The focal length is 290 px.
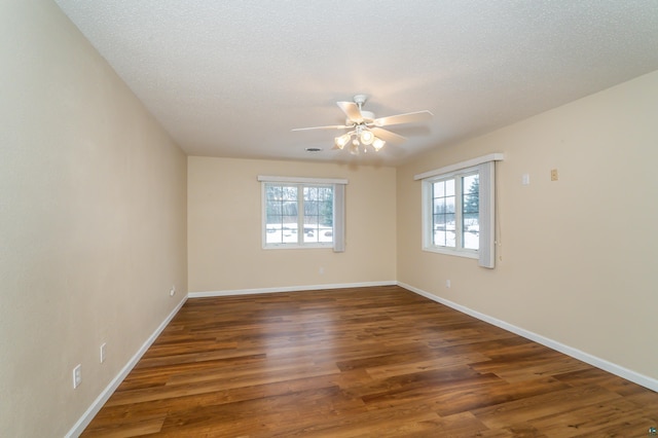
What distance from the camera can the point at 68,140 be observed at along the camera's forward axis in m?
1.62

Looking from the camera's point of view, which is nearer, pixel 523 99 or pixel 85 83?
pixel 85 83

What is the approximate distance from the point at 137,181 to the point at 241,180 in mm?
2486

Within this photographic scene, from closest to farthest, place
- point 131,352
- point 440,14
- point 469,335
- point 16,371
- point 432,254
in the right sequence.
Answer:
1. point 16,371
2. point 440,14
3. point 131,352
4. point 469,335
5. point 432,254

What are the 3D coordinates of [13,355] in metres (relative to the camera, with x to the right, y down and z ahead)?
(-1.33, 0.58, 1.23)

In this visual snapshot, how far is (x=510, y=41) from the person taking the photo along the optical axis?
72.4 inches

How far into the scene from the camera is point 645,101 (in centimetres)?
225

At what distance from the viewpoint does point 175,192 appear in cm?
405

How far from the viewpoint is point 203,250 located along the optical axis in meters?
4.94

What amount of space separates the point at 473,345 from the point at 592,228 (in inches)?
60.7

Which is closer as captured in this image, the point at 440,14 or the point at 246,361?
the point at 440,14

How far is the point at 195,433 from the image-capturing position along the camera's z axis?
174 centimetres

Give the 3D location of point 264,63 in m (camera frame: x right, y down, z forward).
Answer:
(-0.45, -1.10, 2.06)

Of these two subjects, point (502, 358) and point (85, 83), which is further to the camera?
point (502, 358)

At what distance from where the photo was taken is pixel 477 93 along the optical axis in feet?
8.41

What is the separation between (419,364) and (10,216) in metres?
2.86

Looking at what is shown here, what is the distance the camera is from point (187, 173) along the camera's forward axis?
16.0 ft

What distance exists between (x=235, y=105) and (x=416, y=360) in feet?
9.59

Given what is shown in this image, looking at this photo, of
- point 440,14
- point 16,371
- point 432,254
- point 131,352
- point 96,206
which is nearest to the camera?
point 16,371

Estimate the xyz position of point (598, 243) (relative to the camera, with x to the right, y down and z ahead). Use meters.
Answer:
(2.37, 0.21, 2.56)

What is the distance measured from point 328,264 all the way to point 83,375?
403 centimetres

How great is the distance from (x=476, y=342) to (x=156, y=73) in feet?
12.6

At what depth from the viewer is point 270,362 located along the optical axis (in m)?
2.63
